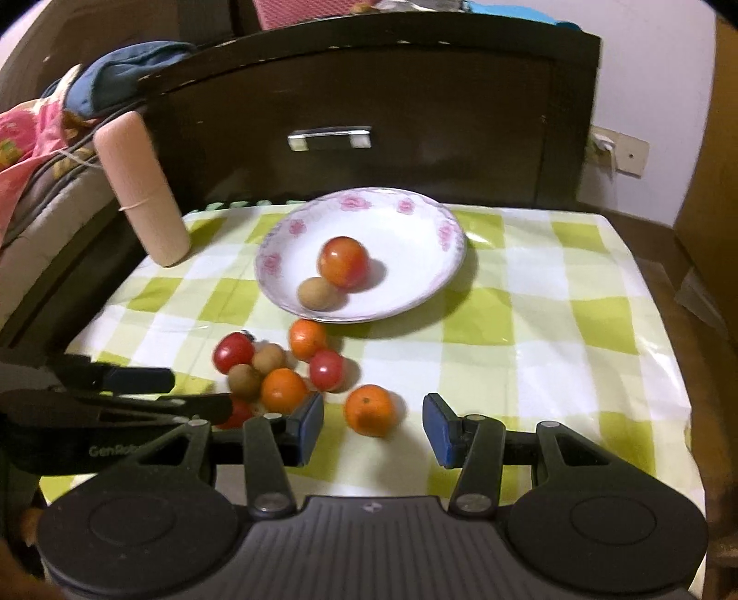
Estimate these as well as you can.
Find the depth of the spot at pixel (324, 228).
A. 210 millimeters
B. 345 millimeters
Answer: B. 345 millimeters
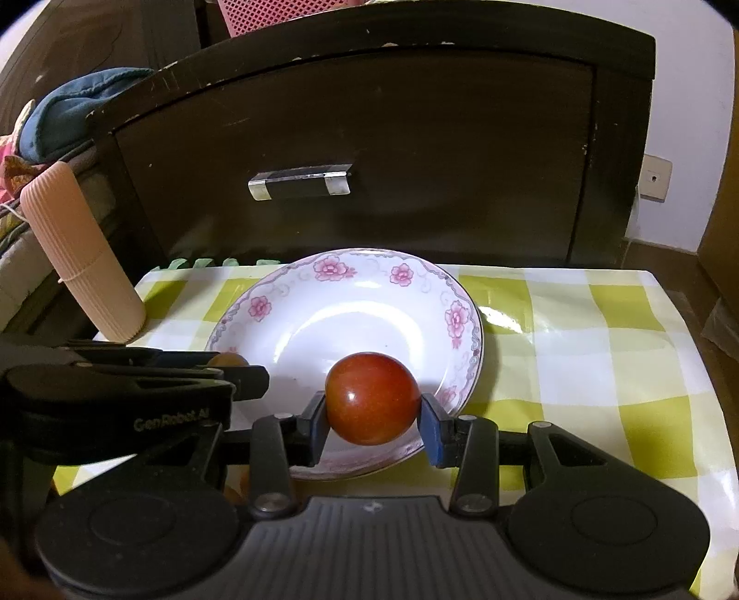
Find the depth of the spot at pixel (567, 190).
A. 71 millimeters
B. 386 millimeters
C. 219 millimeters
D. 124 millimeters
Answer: C. 219 millimeters
